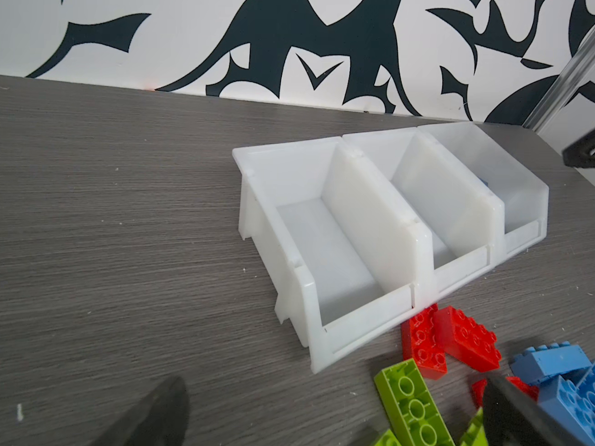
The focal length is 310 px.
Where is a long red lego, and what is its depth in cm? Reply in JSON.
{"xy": [467, 342], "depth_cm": 27.4}
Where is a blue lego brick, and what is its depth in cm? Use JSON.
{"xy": [543, 361], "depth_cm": 27.9}
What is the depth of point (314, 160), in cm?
32.9
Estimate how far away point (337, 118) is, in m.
0.54
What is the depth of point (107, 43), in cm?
41.4
